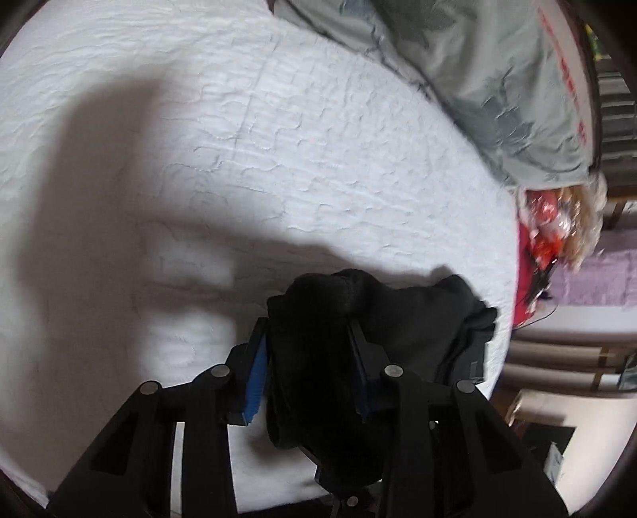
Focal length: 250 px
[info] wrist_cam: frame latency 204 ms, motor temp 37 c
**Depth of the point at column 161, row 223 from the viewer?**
10.2 centimeters.

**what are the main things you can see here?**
gripper, dark cloth, white bedding, patterned pillow

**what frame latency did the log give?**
204 ms

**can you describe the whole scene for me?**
a black gripper is reaching over a bed with a white quilted cover, where a crumpled black cloth lies between its jaws. a grey pillow with a floral print is at the top, and some red and purple items are off to the right. a big shadow falls across the left side of the bedding.

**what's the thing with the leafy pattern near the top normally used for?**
it's for resting your head on when you lie down.

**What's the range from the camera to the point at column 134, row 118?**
9.1 centimeters.

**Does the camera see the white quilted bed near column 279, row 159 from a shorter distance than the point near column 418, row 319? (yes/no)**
Yes.

